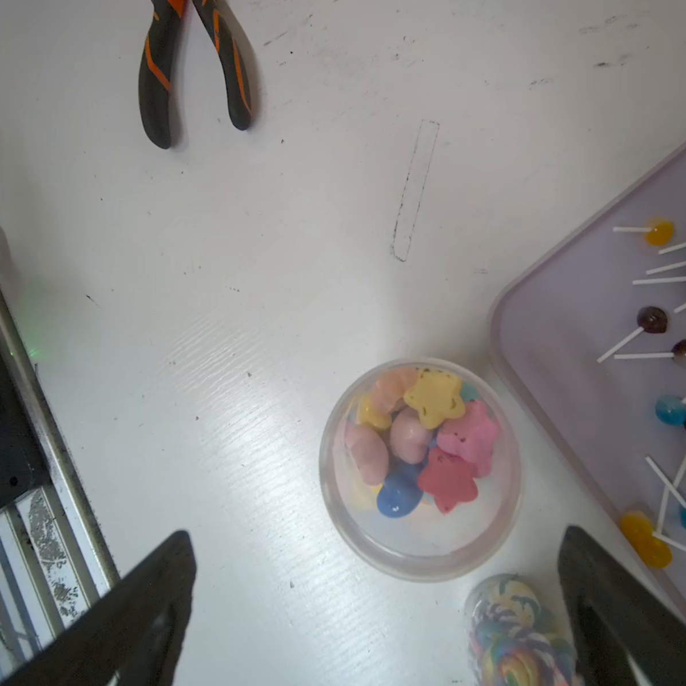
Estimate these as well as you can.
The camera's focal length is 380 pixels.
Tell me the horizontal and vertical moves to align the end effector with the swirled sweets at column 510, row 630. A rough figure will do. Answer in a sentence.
The end effector points straight at the swirled sweets at column 510, row 630 after shifting 3in right and 5in down.

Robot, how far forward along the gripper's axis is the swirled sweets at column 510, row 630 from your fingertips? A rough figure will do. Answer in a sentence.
For the fingertips to be even with the swirled sweets at column 510, row 630, the arm must advance 2in.

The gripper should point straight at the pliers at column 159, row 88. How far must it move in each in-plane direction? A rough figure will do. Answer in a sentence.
In the plane perpendicular to the gripper's axis, the tool must move to align with the pliers at column 159, row 88 by 6in left and 4in up.

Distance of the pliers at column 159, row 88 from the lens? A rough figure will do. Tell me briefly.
The depth of the pliers at column 159, row 88 is 10in.

